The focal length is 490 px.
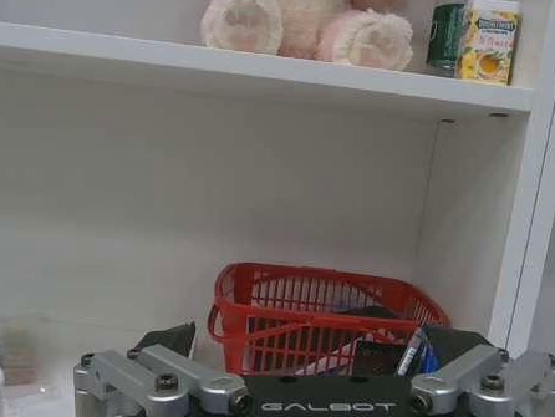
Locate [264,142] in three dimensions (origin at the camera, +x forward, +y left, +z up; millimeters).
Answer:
(640, 17, 86)

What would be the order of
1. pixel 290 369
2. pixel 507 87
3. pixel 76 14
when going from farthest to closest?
pixel 76 14
pixel 290 369
pixel 507 87

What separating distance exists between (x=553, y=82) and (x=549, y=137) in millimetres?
45

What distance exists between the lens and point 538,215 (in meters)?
0.411

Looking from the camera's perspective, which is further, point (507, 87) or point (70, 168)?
point (70, 168)

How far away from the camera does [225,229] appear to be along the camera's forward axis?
2.150ft

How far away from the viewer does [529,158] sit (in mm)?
405

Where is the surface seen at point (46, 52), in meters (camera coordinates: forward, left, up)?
(0.408, 0.191, 0.129)

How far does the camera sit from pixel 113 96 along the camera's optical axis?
632 millimetres

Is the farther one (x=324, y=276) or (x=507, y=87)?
(x=324, y=276)

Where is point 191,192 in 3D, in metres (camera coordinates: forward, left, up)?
(0.648, 0.114, 0.021)

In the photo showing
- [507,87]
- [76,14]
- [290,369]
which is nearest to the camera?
[507,87]

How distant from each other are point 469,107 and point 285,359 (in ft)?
0.985

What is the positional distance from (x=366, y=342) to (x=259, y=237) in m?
0.253

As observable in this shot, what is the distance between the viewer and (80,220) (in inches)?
25.76

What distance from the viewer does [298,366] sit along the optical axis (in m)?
0.498

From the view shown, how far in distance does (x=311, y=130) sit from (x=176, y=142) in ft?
0.582

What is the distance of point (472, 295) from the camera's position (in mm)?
471

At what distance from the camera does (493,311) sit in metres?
0.424

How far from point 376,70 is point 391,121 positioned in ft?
0.831

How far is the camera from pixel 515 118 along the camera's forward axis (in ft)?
1.397

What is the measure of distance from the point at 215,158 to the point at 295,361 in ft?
0.931

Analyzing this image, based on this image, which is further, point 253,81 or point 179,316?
point 179,316
